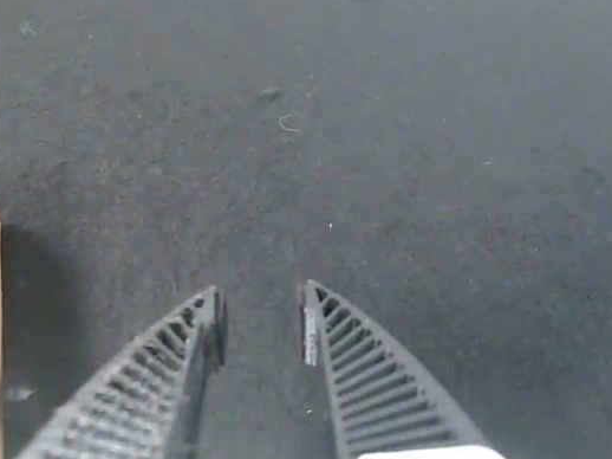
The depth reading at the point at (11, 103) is 259 millimetres.
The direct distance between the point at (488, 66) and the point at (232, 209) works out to 165 millimetres.
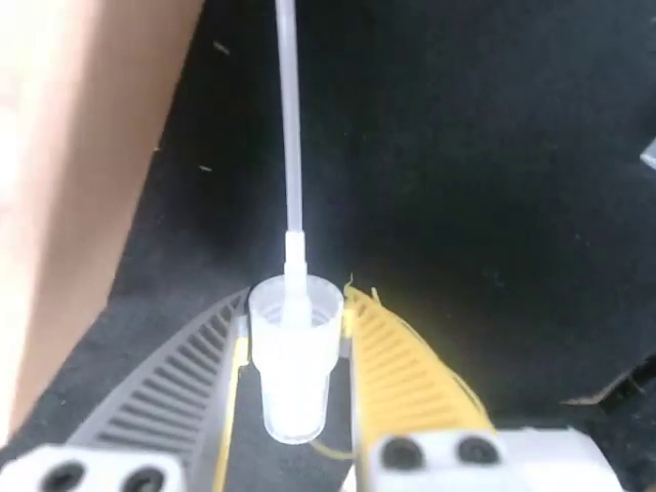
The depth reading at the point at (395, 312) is 141 millimetres.
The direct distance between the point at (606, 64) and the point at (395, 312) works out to 85 millimetres.
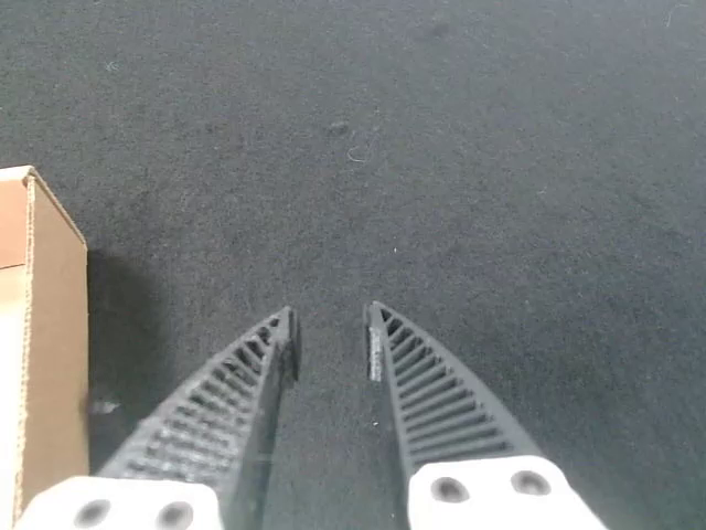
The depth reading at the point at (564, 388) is 198 millimetres.
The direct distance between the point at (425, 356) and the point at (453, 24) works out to 284 millimetres.
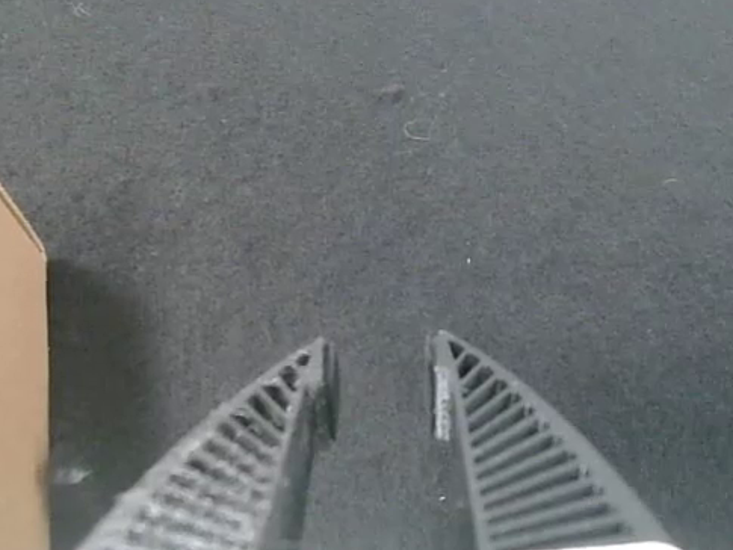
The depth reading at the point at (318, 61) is 285 millimetres.
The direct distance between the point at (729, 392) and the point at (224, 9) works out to 250 millimetres.
